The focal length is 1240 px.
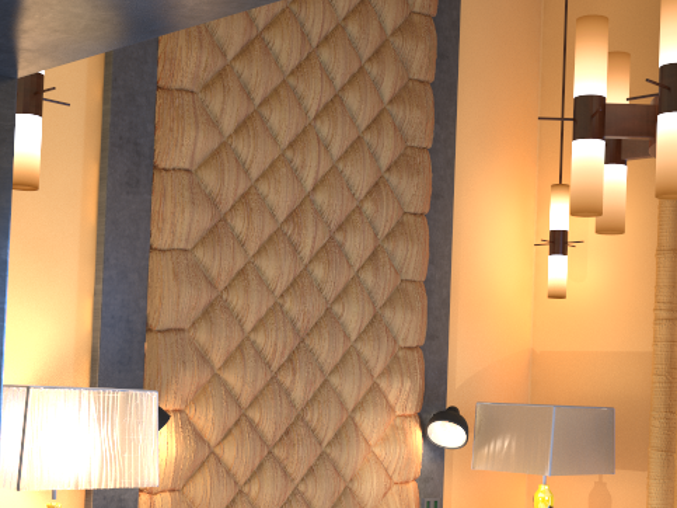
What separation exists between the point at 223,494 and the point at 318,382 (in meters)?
0.66

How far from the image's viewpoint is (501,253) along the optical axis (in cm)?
604

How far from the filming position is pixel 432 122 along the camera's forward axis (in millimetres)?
5568

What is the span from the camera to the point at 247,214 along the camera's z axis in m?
4.75

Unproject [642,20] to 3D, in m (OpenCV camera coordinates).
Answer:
(1.42, -1.08, 5.95)

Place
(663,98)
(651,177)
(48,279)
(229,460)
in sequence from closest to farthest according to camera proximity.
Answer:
(663,98) < (48,279) < (229,460) < (651,177)

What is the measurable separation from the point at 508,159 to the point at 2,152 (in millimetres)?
3735

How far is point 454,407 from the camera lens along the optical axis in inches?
216

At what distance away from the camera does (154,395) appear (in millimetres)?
3788

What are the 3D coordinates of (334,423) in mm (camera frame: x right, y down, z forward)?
(-17, 689, 5031)

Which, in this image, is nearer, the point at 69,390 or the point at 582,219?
the point at 69,390

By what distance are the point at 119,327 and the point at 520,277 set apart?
2446 millimetres

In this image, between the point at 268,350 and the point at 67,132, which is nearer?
the point at 67,132

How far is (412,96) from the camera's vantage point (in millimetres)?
5484

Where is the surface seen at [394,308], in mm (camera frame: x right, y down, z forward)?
(240, 233, 5338)

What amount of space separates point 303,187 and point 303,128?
0.78ft

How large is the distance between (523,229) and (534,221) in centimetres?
10

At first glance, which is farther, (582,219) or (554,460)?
(582,219)

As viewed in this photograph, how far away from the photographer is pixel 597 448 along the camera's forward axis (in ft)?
17.9

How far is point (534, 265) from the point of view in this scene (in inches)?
245

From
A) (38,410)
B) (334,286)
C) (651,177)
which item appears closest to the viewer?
(38,410)

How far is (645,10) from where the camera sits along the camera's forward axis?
595 centimetres

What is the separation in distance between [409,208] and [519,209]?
0.91 m
